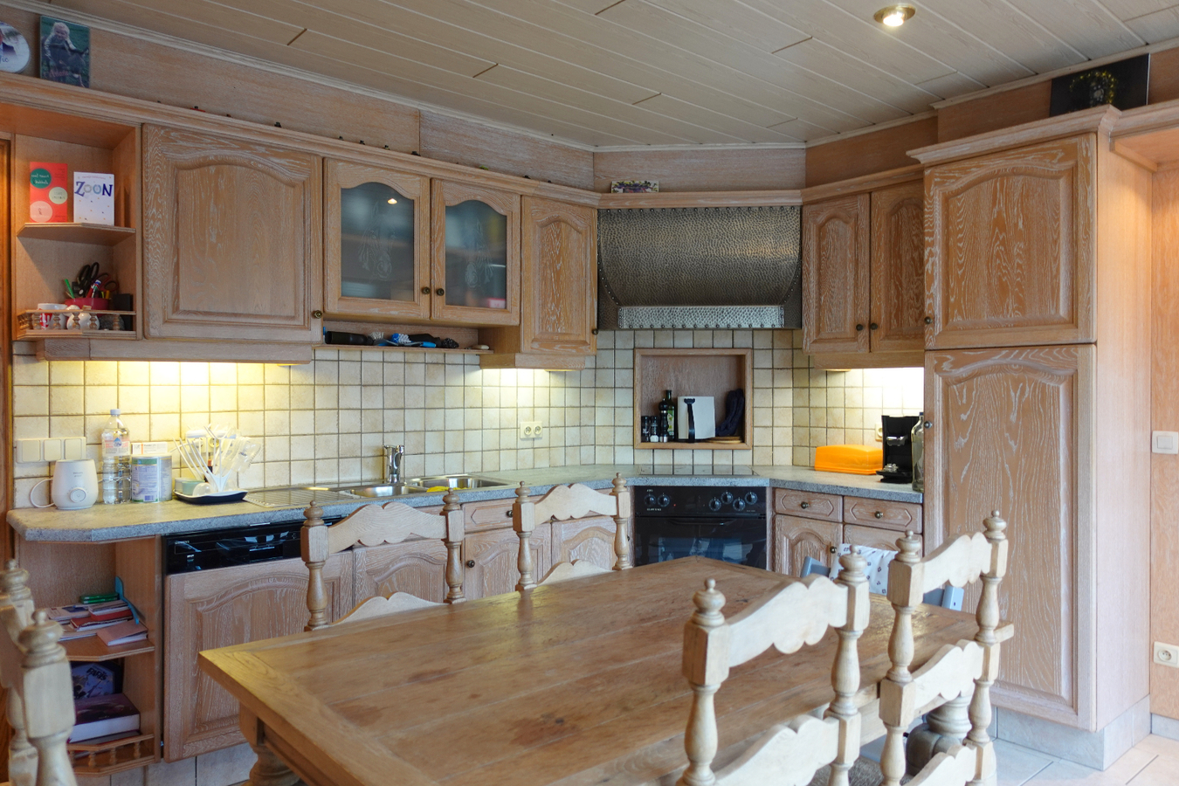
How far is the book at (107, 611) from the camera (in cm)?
268.5
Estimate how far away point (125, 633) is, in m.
2.530
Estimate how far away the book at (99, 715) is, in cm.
255.1
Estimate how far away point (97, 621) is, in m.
2.659
